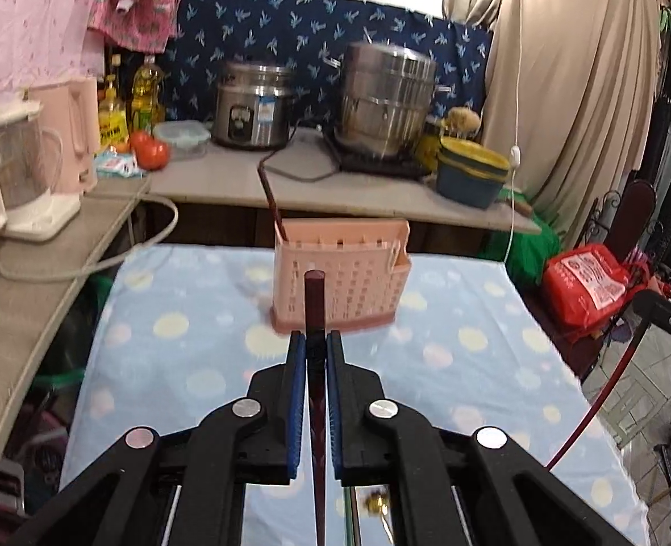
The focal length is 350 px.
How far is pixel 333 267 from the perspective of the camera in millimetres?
425

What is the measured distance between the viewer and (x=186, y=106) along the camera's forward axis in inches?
44.21

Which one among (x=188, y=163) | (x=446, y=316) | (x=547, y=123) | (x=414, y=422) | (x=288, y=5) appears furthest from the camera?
(x=547, y=123)

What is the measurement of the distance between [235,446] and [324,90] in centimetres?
129.6

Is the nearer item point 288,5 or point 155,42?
point 155,42

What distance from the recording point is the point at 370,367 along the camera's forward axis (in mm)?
450

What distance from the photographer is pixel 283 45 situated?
1.010 m

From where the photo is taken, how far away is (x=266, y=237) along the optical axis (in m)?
0.897

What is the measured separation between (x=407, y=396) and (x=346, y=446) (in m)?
0.380

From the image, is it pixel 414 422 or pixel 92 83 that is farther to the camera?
pixel 92 83

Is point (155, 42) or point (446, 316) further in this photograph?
point (155, 42)

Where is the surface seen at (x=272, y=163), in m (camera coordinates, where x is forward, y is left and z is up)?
(0.910, 0.171, 0.298)

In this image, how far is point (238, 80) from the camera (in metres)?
0.840

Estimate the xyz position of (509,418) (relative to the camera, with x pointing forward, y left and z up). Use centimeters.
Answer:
(40.1, -23.5, -19.9)

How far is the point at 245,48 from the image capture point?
3.266ft

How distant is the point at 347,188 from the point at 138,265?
53.5cm

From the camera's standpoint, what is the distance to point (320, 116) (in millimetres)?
1236

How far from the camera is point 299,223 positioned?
44.2cm

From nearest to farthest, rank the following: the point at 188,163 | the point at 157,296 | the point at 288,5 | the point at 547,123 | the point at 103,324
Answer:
1. the point at 103,324
2. the point at 157,296
3. the point at 188,163
4. the point at 288,5
5. the point at 547,123

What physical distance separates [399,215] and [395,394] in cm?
48.6

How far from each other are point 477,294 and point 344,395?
60.2cm

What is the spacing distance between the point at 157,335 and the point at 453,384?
0.407 m

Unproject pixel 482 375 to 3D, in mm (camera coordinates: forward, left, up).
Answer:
(461, -213, -149)
